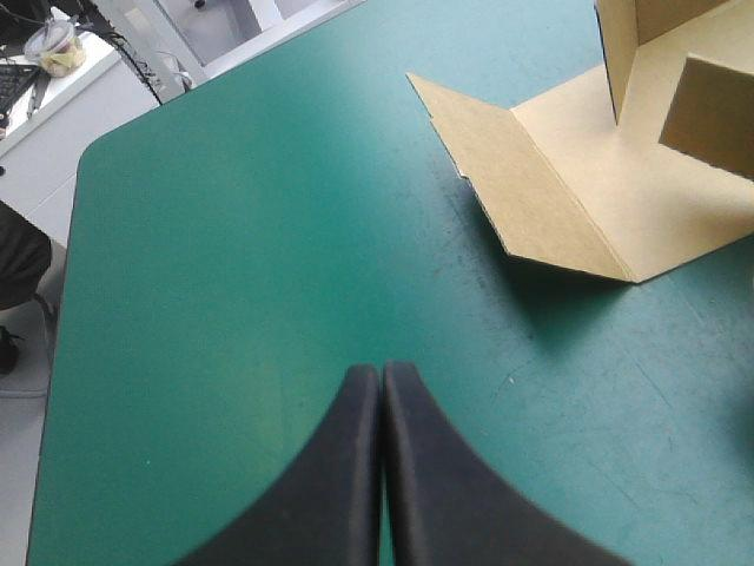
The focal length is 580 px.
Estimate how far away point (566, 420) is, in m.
0.32
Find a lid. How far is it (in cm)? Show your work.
Location: (53, 35)
Endpoints: (27, 57), (70, 22)
Size in the image = sqrt((70 - 27)**2 + (57 - 22)**2) = 55 px
Real size ~ 13.4 cm
Distance = focal length * real size / size in the image = 580 * 13.4 / 55 = 141.3 cm
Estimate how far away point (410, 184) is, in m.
0.46
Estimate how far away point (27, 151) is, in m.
1.45
